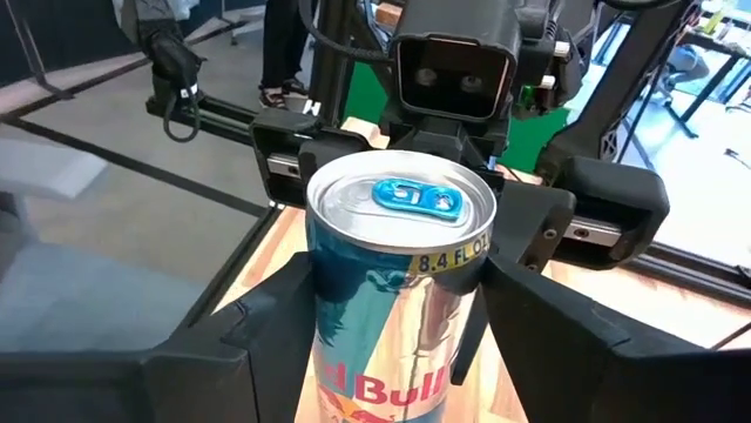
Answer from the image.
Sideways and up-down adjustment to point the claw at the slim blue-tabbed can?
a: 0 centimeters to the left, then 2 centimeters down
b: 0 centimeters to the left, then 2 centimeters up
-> b
